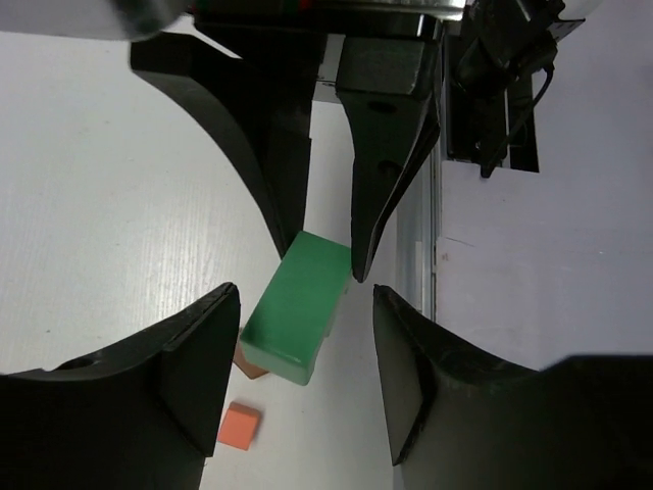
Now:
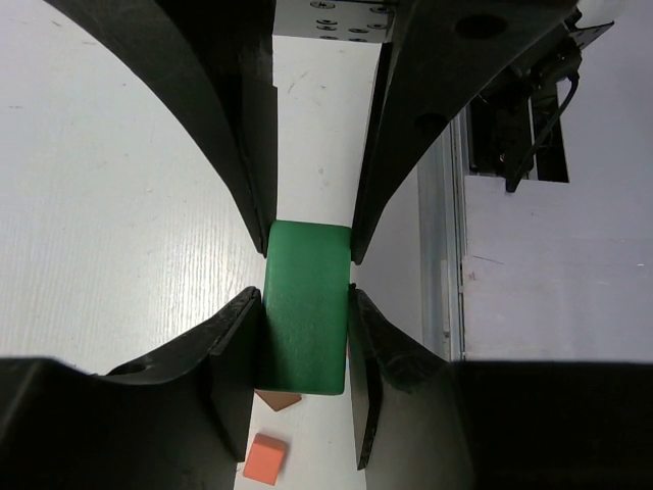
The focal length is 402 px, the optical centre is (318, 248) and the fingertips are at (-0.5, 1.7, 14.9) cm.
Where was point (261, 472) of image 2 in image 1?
[235, 437]
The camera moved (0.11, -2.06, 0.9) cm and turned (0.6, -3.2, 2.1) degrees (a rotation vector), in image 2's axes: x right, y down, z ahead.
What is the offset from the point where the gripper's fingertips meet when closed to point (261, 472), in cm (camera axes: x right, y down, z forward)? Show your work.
Same point in image 1: (235, 437)
Lens distortion: small
Without the rotation = (235, 437) rotated by (-0.6, 3.2, -2.1) degrees = (265, 443)
Parallax in y = 443 - 472 = -29 px
Pixels from centre = 443 - 248 = 195 px
Depth = (focal length * move down - pixels from centre * move ahead) / parallax = (402 * (-2.06) - 195 * 0.9) / (-29) = (-828.12 - 175.5) / (-29) = -1003.62 / (-29) = 34.6 cm
Right of the camera ~ -5.0 cm
Down from the camera ~ 19.5 cm
From the fingertips = (right, down, depth) - fingertips = (-5.0, 19.5, 34.6) - (-0.5, 1.7, 14.9) = (-4.5, 17.8, 19.7) cm
Would closing now pinch that exact spot? no
